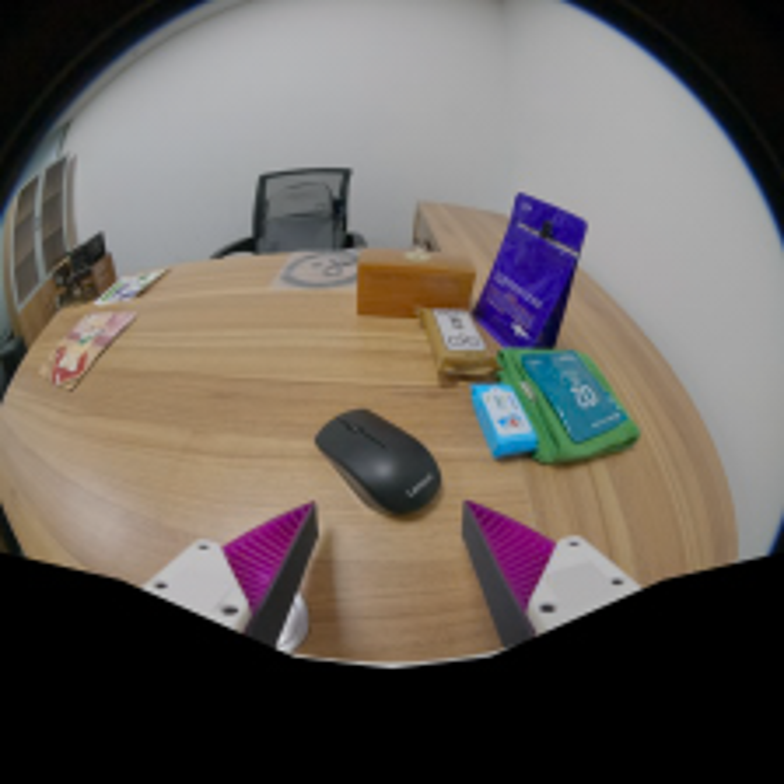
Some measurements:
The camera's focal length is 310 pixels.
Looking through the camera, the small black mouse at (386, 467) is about 21.5 cm away.
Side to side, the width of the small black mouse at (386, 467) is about 5.6 cm.
